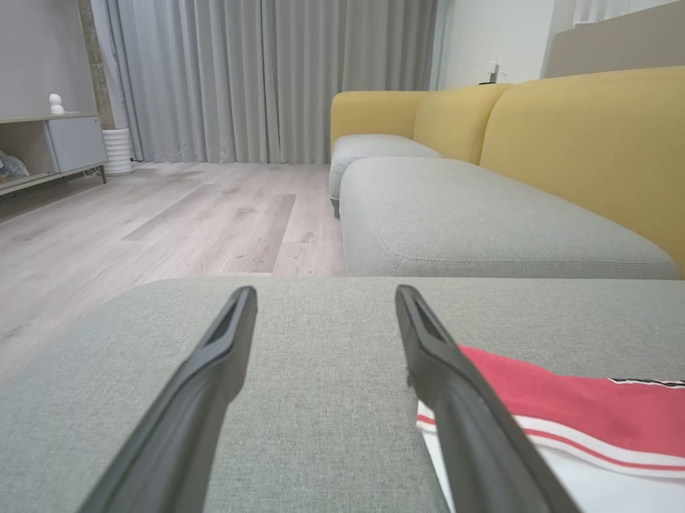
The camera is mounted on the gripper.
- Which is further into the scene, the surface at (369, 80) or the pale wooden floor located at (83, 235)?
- It's the surface at (369, 80).
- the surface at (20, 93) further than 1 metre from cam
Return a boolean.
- true
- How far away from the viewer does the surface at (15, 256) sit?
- It's roughly 1.29 metres from the lens.
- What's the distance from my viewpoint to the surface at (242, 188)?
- 2.47 metres from the camera.
